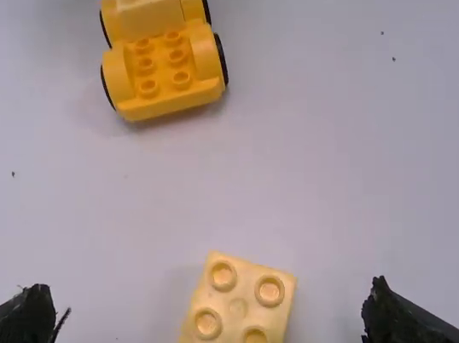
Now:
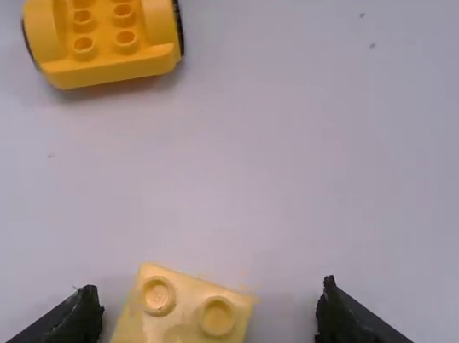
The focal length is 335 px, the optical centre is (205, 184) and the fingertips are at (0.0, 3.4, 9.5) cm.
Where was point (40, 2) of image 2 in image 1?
[114, 54]
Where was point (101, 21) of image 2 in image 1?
[160, 65]
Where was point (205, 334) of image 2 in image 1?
[260, 303]
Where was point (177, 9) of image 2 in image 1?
[220, 49]
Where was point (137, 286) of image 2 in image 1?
[206, 268]
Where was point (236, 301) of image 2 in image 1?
[284, 278]
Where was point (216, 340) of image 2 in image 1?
[269, 307]
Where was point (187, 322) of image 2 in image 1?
[246, 294]
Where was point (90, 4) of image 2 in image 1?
[150, 52]
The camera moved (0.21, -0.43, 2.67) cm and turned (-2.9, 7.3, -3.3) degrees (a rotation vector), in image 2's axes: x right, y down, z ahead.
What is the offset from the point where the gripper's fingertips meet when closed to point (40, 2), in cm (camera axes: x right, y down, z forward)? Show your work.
Same point in image 1: (114, 54)
Lens distortion: small, but the shift is too small to rely on once the turn is undone
Estimated depth: about 12.3 cm
Right of the camera = (x - centre x) * depth / focal length = (40 - 205) * 12.3 / 335 = -6.1 cm
Down from the camera = (y - centre y) * depth / focal length = (2 - 184) * 12.3 / 335 = -6.7 cm
Offset = (right, down, depth) - fingertips = (-6.1, -6.7, 12.3) - (0.0, 3.4, 9.5) = (-6.1, -10.1, 2.8) cm
Is that point where the fingertips would close? no
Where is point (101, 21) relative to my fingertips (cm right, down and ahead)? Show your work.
Same point in image 1: (160, 65)
Lens distortion: small
With the camera's turn undone = (160, 65) rotated by (2.9, -7.3, 3.3) degrees = (122, 39)
Shift in x = 122 - 101 = 21 px
Pixels from centre = 122 - 205 = -83 px
Depth = (focal length * move right - pixels from centre * move ahead) / shift = (335 * 0.21 - (-83) * 2.67) / 21 = (70.35 - (-221.61)) / 21 = 291.96 / 21 = 13.9 cm
Right of the camera: about -4.4 cm
Down from the camera: about -6.9 cm
Offset = (right, down, depth) - fingertips = (-4.4, -6.9, 13.9) - (0.0, 3.4, 9.5) = (-4.4, -10.3, 4.4) cm
Is that point where the fingertips would close? no
